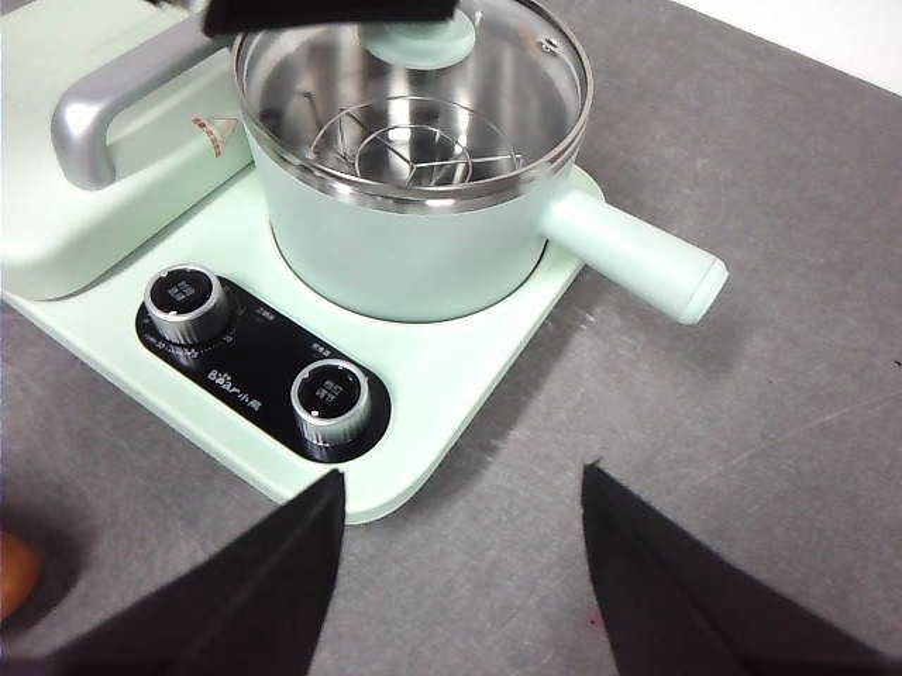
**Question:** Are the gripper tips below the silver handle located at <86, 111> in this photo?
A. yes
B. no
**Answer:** A

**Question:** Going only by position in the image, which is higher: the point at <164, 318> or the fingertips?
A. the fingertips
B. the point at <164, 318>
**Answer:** B

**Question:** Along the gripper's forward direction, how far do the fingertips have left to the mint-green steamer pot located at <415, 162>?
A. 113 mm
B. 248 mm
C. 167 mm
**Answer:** B

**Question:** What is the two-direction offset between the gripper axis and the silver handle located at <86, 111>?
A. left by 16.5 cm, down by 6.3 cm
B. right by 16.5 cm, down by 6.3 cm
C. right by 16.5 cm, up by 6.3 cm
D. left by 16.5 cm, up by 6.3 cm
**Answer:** D

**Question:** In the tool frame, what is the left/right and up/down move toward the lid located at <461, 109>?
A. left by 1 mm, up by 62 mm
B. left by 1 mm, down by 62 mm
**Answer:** A

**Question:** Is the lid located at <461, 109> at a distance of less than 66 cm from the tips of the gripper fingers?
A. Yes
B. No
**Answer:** A

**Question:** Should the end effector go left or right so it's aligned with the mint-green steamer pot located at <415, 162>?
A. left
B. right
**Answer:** A

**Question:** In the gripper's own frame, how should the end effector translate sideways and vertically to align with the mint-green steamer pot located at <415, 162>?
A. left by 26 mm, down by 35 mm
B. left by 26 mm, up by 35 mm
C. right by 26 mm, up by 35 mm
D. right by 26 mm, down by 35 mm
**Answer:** B

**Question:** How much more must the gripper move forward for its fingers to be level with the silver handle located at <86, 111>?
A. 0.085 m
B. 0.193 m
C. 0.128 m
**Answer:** B

